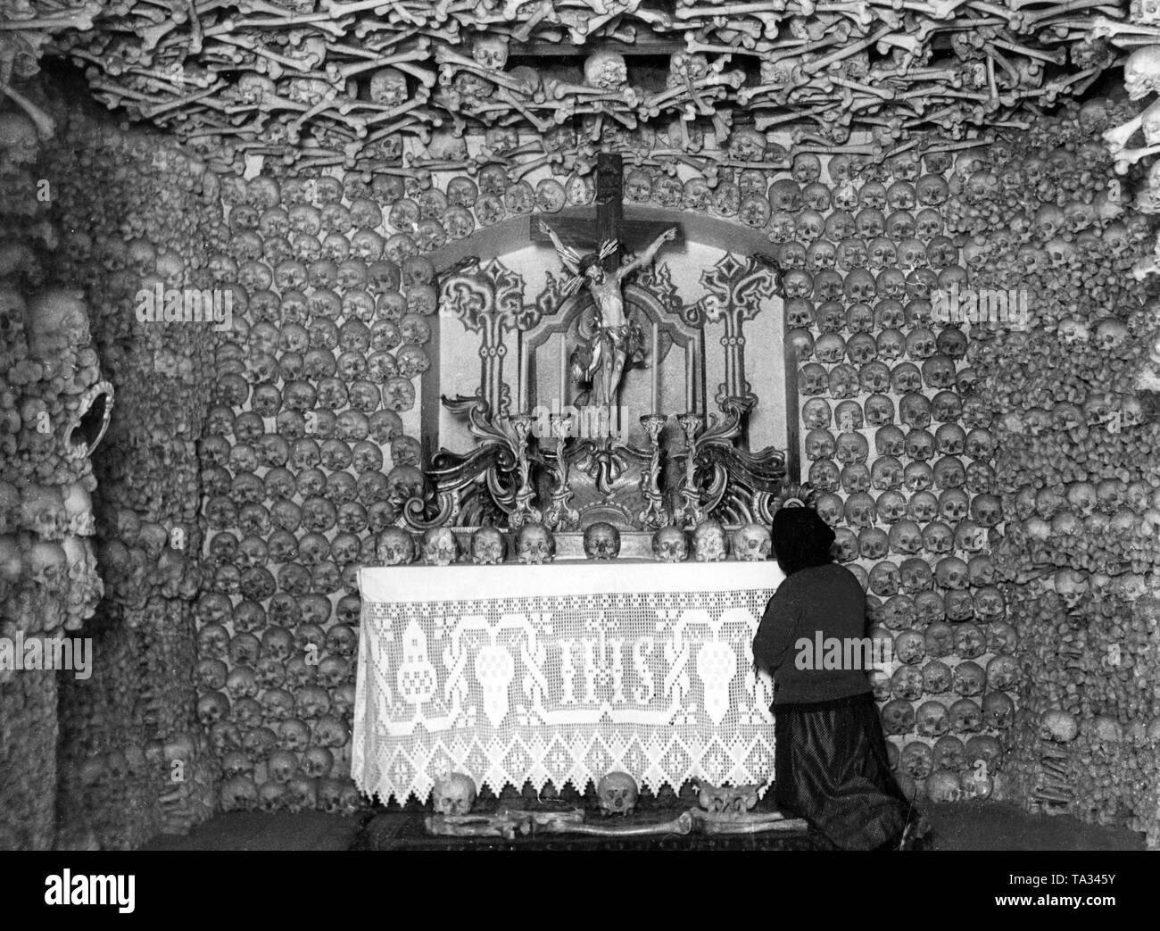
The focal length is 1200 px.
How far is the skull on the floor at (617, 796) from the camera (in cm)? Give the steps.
Edge pixels: (617, 771), (617, 815)
True size: about 19.7 cm
Size in pixels = 815 - 771 = 44 px
Depth = focal length * true size / size in pixels = 1200 * 19.7 / 44 = 537.3 cm
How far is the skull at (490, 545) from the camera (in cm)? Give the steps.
Edge pixels: (488, 527), (488, 564)
True size: about 18.5 cm
Size in pixels = 564 - 527 = 37 px
Depth = focal length * true size / size in pixels = 1200 * 18.5 / 37 = 600.0 cm
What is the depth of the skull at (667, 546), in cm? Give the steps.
Edge pixels: (670, 525), (670, 562)
True size: about 18.2 cm
Size in pixels = 562 - 525 = 37 px
Depth = focal length * true size / size in pixels = 1200 * 18.2 / 37 = 590.3 cm
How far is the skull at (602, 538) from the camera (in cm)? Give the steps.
Edge pixels: (601, 521), (601, 560)
True size: about 19.1 cm
Size in pixels = 560 - 521 = 39 px
Depth = focal length * true size / size in pixels = 1200 * 19.1 / 39 = 587.7 cm
